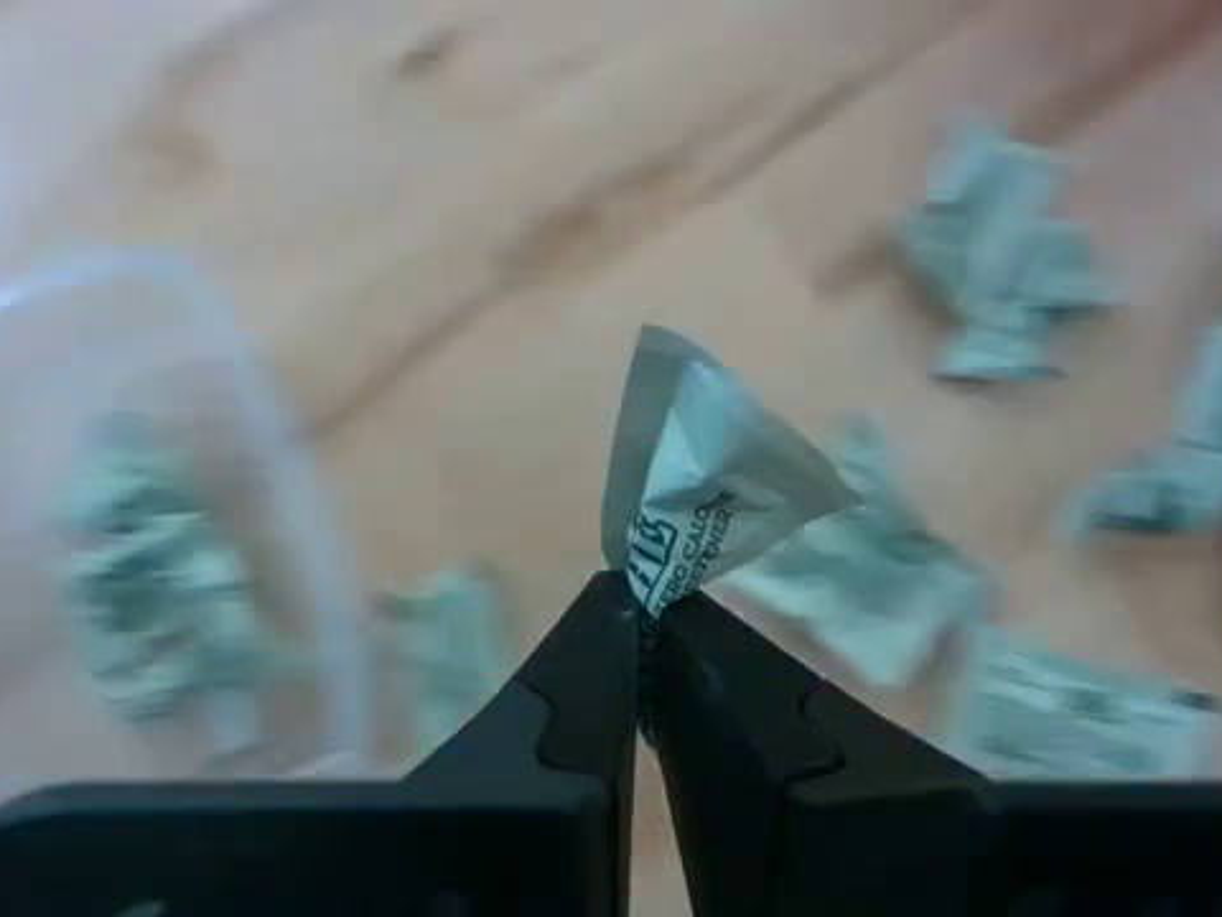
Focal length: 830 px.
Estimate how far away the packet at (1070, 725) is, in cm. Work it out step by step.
True size ≈ 6.0 cm
Edges: (958, 690), (1205, 768)
Size in pixels = √((1205 − 958)² + (768 − 690)²) = 259 px
Distance from the camera = focal length × true size ÷ size in pixels = 830 × 6.0 ÷ 259 = 19.2 cm
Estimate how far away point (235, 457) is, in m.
0.226
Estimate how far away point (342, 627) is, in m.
0.217
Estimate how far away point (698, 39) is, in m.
0.228
